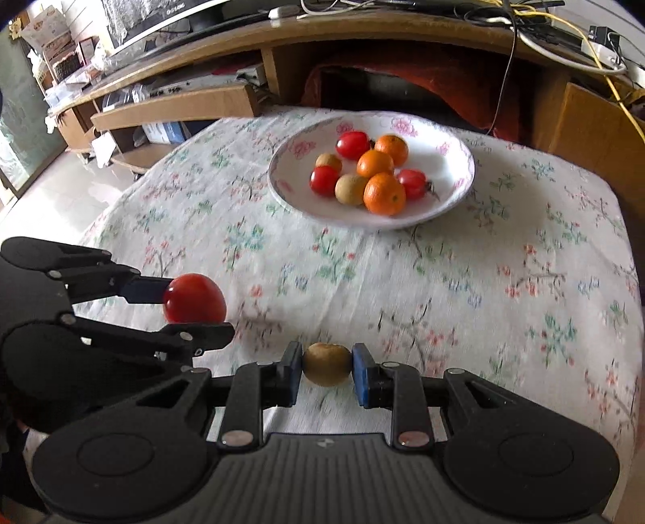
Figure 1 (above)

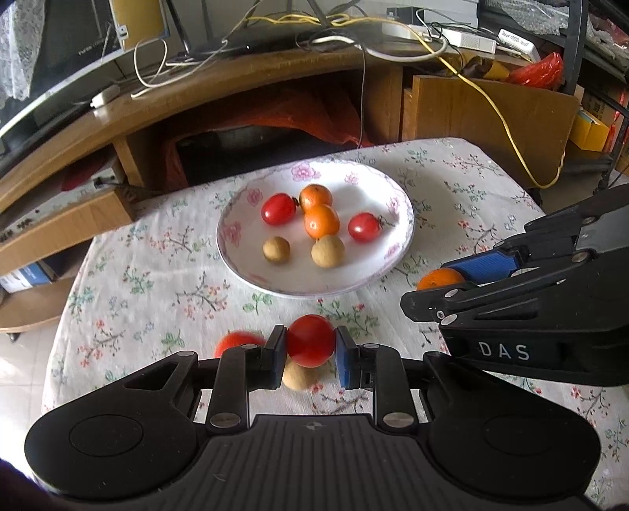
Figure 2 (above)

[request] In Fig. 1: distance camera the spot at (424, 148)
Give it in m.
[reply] 0.271 m
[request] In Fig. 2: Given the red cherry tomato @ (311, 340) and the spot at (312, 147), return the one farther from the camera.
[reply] the spot at (312, 147)
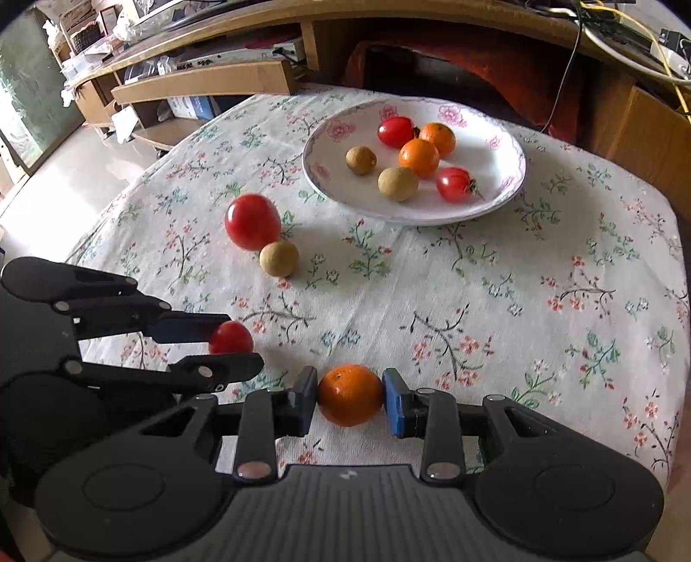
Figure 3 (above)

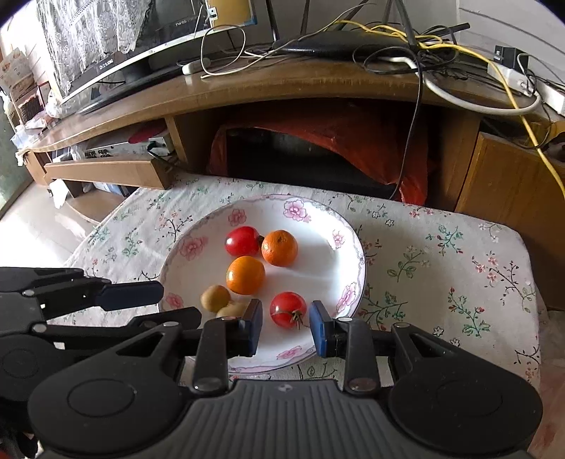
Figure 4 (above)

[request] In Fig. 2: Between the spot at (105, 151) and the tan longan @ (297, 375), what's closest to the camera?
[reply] the tan longan @ (297, 375)
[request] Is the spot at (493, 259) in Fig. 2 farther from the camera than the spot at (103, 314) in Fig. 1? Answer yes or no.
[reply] no
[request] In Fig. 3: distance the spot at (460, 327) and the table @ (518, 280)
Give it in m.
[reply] 0.055 m
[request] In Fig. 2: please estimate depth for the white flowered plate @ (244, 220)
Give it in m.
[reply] 0.290 m
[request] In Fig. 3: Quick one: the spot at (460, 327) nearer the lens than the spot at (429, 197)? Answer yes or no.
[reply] yes
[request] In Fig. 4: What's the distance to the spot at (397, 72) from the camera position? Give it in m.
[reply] 0.217 m
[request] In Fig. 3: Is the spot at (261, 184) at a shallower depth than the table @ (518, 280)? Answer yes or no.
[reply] no
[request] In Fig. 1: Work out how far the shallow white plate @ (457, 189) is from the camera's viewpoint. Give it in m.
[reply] 0.215 m
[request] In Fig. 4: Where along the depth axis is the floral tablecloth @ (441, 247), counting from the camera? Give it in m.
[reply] 0.229 m
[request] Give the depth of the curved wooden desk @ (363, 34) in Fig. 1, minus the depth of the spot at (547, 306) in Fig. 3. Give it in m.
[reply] 0.092 m
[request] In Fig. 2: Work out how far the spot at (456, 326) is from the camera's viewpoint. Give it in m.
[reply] 0.099 m
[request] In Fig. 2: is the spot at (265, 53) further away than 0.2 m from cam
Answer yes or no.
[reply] yes
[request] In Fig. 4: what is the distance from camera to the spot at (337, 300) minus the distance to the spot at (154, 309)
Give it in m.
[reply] -0.036 m
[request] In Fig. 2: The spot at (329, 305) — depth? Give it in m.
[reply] 0.242 m
